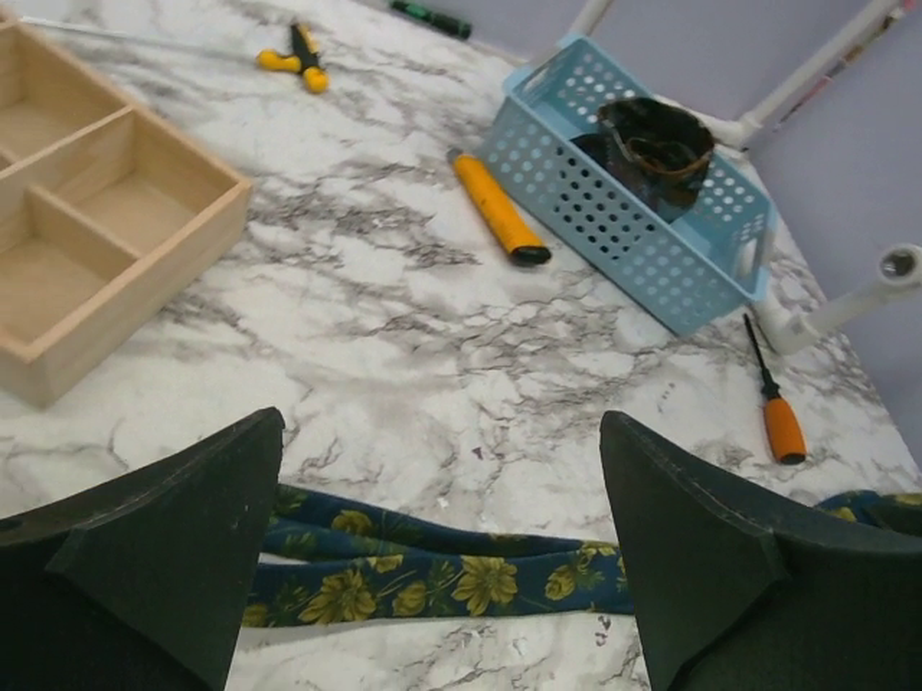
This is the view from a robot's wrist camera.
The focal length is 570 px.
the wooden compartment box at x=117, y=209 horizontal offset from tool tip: 0.208 meters left
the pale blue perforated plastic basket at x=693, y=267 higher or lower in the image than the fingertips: higher
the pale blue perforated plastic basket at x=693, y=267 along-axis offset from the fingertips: 0.293 meters
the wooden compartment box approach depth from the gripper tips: 0.208 meters
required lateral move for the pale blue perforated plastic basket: right
